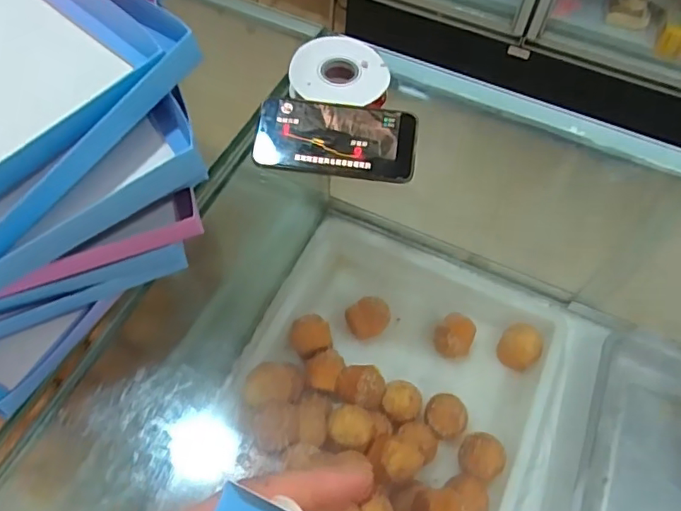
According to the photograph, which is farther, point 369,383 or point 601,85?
point 601,85

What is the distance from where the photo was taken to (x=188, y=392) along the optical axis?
781 mm

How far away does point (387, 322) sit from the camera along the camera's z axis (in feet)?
2.712

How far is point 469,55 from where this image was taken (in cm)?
183.5

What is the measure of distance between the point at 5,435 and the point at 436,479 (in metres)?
0.513

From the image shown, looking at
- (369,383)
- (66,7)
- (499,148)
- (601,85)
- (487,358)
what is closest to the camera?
(66,7)

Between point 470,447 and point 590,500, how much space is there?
0.180 m

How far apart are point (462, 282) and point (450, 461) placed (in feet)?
0.859

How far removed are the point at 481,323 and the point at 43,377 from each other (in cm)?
60.1

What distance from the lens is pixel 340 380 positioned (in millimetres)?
757

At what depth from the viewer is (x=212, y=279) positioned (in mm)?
793

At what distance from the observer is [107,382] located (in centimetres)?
71.7

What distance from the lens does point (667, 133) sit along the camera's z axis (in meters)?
1.573

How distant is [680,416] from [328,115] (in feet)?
2.203

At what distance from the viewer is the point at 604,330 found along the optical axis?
827mm

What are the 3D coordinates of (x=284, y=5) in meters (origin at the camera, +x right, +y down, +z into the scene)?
(-0.242, -1.076, 2.431)

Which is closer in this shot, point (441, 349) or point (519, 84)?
point (441, 349)

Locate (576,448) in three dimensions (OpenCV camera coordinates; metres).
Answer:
(0.310, 0.254, 0.741)

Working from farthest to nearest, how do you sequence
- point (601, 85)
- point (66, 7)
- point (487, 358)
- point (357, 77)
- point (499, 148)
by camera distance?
point (499, 148) > point (601, 85) > point (487, 358) > point (357, 77) > point (66, 7)

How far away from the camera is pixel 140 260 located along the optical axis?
430 millimetres

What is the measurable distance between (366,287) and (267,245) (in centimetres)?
16.5

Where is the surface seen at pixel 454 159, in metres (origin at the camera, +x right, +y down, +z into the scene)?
(0.381, -0.322, 1.887)

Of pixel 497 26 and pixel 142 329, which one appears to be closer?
pixel 142 329
